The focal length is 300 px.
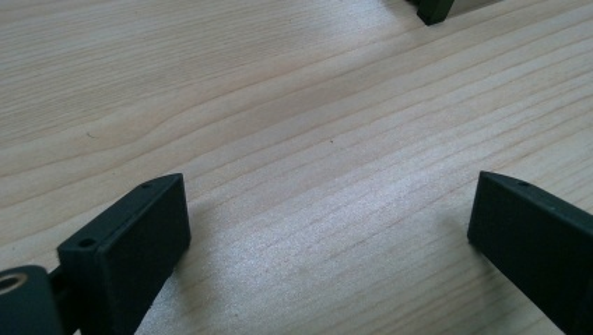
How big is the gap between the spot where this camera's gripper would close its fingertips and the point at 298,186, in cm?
2.5

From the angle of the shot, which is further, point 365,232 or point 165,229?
point 365,232

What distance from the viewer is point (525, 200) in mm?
77

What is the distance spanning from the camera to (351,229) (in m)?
0.128

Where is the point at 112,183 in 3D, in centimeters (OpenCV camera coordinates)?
(-8.4, 0.7, 13.8)

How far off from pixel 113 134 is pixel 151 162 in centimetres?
2.7

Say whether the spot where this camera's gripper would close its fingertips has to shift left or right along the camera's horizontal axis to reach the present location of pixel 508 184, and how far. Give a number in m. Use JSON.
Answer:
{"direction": "right", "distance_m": 0.049}

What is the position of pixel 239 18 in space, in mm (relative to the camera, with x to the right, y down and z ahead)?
(-35, -93, 189)

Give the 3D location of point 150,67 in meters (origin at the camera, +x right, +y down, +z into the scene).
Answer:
(-0.082, -0.056, 0.170)

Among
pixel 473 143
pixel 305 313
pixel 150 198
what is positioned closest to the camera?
pixel 150 198

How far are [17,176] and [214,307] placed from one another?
11.2 cm

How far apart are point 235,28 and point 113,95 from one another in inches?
3.14

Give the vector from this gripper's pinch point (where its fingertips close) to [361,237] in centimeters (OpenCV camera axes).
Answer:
(1.7, 2.2, 1.3)

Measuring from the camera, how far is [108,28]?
0.606 feet

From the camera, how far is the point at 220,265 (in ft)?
0.398

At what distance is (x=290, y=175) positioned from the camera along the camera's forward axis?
0.140m

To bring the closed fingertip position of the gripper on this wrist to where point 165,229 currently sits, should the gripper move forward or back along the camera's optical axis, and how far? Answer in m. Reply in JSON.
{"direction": "back", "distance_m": 0.032}

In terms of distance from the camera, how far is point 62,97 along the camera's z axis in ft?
0.526

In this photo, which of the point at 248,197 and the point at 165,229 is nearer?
the point at 165,229

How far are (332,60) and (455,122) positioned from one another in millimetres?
74

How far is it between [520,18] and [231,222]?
21.4cm

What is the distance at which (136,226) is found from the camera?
6.9 centimetres

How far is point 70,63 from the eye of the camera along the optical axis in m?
0.171

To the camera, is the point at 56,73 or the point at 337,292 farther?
the point at 56,73

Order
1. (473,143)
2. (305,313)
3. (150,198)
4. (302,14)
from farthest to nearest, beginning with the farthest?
(302,14) → (473,143) → (305,313) → (150,198)

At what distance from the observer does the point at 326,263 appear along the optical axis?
12.2 centimetres

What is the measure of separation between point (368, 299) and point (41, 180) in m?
0.153
